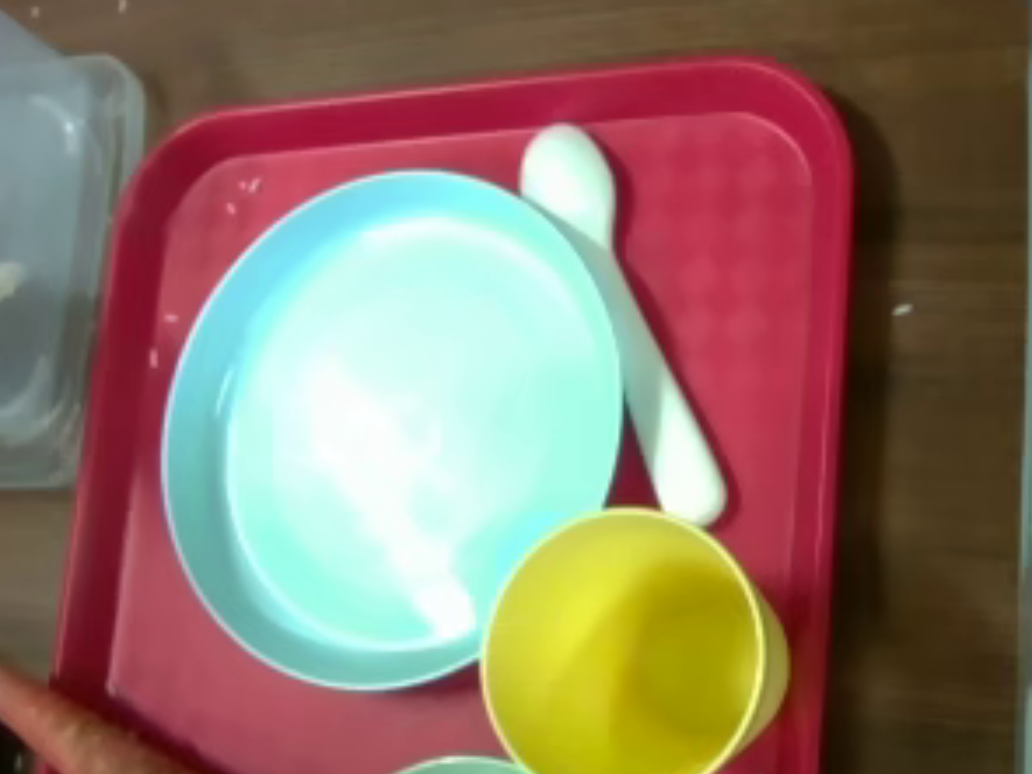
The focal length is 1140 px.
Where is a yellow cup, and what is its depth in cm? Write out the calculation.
Position in the image: (638, 646)
Endpoints: (522, 765), (730, 557)
Size in pixels = sqrt((730 - 522)^2 + (765 - 557)^2) = 294 px
True size: about 8.4 cm
Distance from the camera = focal length * true size / size in pixels = 1140 * 8.4 / 294 = 32.6 cm
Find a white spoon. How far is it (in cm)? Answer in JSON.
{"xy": [568, 187], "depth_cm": 39.5}
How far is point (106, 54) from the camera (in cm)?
48.2
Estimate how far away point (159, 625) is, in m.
0.438
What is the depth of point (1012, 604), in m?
0.340
